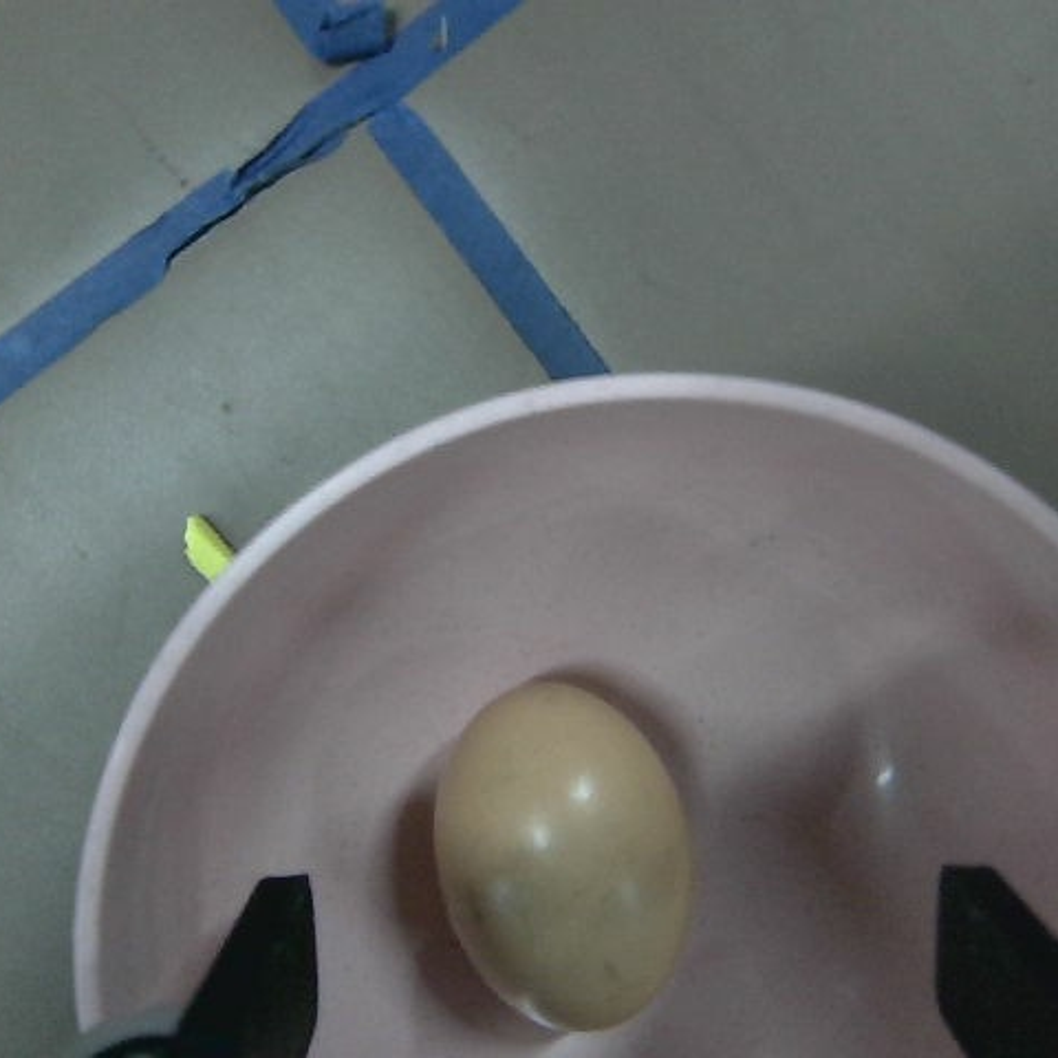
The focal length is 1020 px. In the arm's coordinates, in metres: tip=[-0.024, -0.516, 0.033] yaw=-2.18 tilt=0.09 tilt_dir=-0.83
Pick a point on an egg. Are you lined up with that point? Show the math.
Egg: at (560, 880)
Spot straight below the gripper: (617, 894)
Offset right in the picture ≈ -0.009 m
Offset up in the picture ≈ 0.003 m
Picture right, in the arm's axes = (cos(yaw), sin(yaw)) = (cos(-2.18), sin(-2.18)) = (-0.572, -0.820)
Picture up, in the arm's axes = (-sin(yaw), cos(yaw)) = (0.820, -0.572)
Move = offset right * picture right + offset up * picture up = -0.009 * (-0.572, -0.820) + 0.003 * (0.820, -0.572) = (0.008, 0.006) m
Target = tip + move = (-0.024, -0.516) + (0.008, 0.006) = (-0.016, -0.510) m
Distance to move = sqrt(0.008^2 + 0.006^2) = 0.010 m
Lined up (within 0.02 m)? 0.010 < 0.02, so yes
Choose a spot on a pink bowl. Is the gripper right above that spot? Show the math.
Pink bowl: at (821, 549)
Spot straight below the gripper: (617, 894)
Offset right in the picture ≈ 0.033 m
Offset up in the picture ≈ 0.055 m
Picture right, in the arm's axes = (cos(yaw), sin(yaw)) = (cos(-2.18), sin(-2.18)) = (-0.572, -0.820)
Picture up, in the arm's axes = (-sin(yaw), cos(yaw)) = (0.820, -0.572)
Move = offset right * picture right + offset up * picture up = 0.033 * (-0.572, -0.820) + 0.055 * (0.820, -0.572) = (0.026, -0.059) m
Target = tip + move = (-0.024, -0.516) + (0.026, -0.059) = (0.002, -0.575) m
Distance to move = sqrt(0.026^2 + (-0.059)^2) = 0.064 m
Lined up (within 0.02 m)? 0.064 >= 0.02, so no
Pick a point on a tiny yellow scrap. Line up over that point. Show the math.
Tiny yellow scrap: at (212, 545)
Spot straight below the gripper: (617, 894)
Offset right in the picture ≈ -0.073 m
Offset up in the picture ≈ 0.056 m
Picture right, in the arm's axes = (cos(yaw), sin(yaw)) = (cos(-2.18), sin(-2.18)) = (-0.572, -0.820)
Picture up, in the arm's axes = (-sin(yaw), cos(yaw)) = (0.820, -0.572)
Move = offset right * picture right + offset up * picture up = -0.073 * (-0.572, -0.820) + 0.056 * (0.820, -0.572) = (0.088, 0.028) m
Target = tip + move = (-0.024, -0.516) + (0.088, 0.028) = (0.064, -0.488) m
Distance to move = sqrt(0.088^2 + 0.028^2) = 0.092 m
Lined up already (within 0.02 m)? 0.092 >= 0.02, so no
